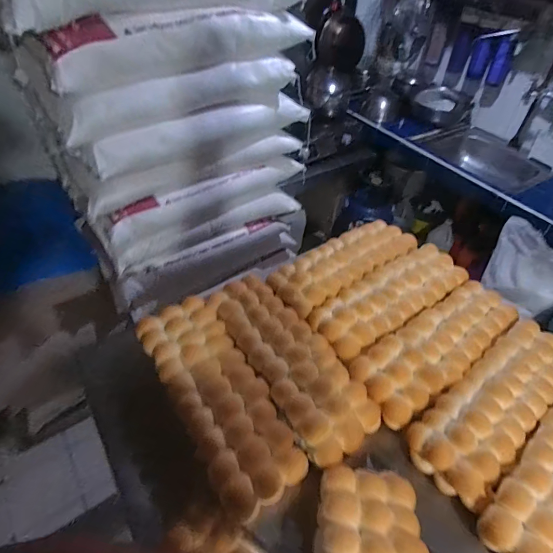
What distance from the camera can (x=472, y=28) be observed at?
6.076ft

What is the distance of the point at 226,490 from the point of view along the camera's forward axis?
51.0 centimetres

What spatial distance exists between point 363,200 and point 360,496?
1.838 meters

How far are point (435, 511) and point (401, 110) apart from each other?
2194 mm

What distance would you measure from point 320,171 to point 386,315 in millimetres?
1503

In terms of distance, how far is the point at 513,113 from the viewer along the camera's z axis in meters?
1.844

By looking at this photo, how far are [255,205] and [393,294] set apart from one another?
791mm

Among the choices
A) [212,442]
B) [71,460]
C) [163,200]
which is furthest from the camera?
[71,460]

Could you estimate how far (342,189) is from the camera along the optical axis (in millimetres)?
2111

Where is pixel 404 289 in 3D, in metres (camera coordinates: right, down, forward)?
(0.291, 0.030, 0.783)

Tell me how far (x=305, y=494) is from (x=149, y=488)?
9.69 inches

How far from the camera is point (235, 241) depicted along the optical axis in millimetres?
1444

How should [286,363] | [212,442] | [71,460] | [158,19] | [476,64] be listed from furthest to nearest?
[476,64] > [71,460] > [158,19] > [286,363] > [212,442]

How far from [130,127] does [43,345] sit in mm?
808

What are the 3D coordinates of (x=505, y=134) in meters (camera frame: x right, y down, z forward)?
(1.272, -0.782, 1.901)

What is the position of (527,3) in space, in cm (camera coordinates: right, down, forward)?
(117.6, -127.0, 161.2)

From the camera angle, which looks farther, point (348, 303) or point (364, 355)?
point (348, 303)

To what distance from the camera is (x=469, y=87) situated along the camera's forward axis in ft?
6.584

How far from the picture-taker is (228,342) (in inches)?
26.92

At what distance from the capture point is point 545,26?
5.216 ft

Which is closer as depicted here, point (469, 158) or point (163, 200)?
point (163, 200)

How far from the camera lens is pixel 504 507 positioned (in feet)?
1.627

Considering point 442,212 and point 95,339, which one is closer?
point 95,339
